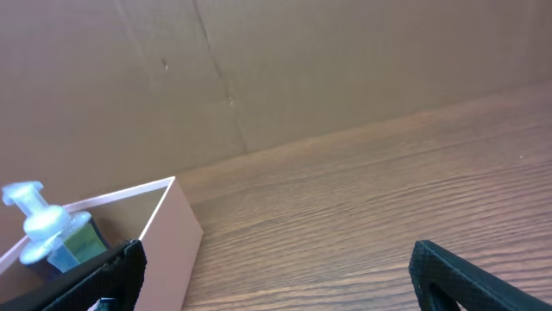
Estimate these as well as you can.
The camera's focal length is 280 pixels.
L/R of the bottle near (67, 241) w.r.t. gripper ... left
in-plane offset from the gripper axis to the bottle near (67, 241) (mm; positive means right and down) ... (-247, 161)
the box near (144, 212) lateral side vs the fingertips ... left
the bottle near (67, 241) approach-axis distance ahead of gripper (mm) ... 185
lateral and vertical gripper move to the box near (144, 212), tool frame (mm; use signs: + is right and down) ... (-190, 175)
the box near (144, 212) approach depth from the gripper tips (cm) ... 26.2
